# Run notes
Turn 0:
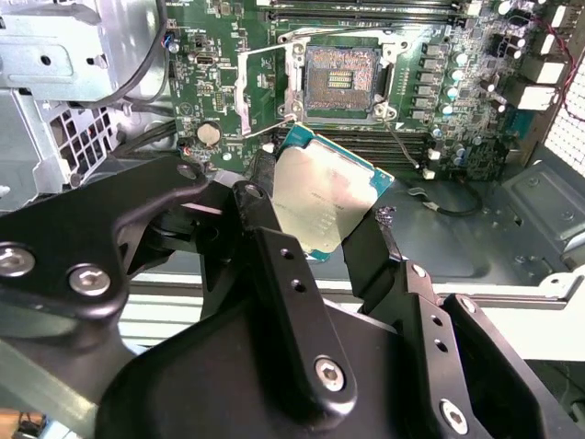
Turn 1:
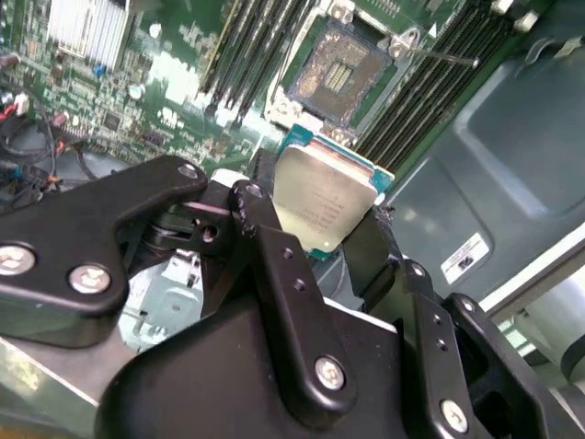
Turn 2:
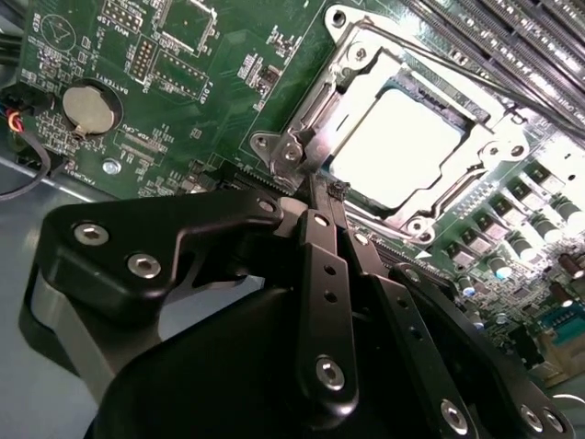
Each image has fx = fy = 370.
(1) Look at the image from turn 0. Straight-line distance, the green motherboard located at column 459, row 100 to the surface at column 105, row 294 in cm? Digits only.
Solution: 32.0
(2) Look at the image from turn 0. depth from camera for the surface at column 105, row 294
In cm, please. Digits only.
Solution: 6.2
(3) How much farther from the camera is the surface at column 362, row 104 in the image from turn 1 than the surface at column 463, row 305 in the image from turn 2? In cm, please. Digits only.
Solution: 5.7
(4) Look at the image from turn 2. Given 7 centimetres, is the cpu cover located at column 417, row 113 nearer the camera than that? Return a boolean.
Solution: false
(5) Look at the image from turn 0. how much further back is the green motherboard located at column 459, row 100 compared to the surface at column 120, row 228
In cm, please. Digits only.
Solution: 22.8
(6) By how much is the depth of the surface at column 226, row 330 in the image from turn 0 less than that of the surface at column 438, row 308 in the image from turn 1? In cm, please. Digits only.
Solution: 3.0
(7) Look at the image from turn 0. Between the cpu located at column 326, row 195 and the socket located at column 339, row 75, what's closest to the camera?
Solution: cpu
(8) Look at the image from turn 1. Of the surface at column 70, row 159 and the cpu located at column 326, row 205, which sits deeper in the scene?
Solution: surface at column 70, row 159
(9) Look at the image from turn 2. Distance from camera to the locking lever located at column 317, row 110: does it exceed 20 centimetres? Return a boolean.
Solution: false
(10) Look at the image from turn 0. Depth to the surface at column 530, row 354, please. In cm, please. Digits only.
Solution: 26.2
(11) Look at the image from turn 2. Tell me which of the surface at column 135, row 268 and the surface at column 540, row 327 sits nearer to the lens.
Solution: surface at column 135, row 268
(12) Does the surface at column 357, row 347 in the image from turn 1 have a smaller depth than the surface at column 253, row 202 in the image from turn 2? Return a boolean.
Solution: true
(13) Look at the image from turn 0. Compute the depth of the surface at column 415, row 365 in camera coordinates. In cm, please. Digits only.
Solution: 7.7
